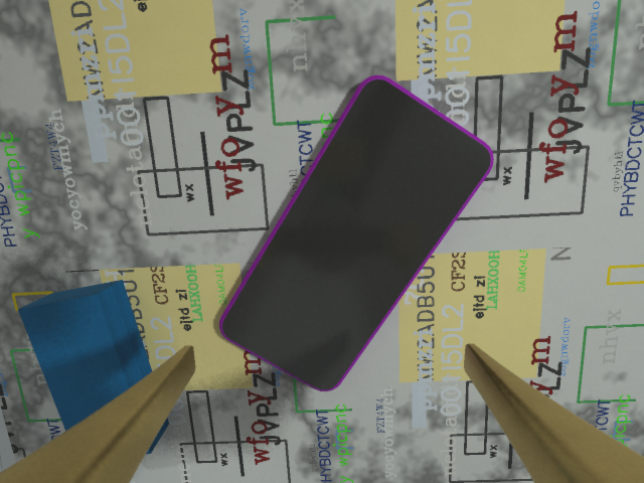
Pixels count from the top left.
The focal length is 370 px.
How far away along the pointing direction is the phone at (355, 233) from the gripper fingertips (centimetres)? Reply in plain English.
The gripper's remaining advance to be level with the phone at (355, 233) is 6 cm.
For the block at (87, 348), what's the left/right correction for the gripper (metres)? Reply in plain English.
The left/right gap between the gripper fingers and the block at (87, 348) measures 0.11 m to the left.
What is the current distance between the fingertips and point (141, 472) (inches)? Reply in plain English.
The Euclidean distance from the gripper fingertips to point (141, 472) is 7 in.
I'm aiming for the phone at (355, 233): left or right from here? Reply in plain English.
Relative to my fingers, the phone at (355, 233) is on my right.
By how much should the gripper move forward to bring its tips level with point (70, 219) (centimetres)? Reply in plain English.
To be level with point (70, 219), the gripper must still advance 6 cm.
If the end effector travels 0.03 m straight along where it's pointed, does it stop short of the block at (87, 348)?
Yes.
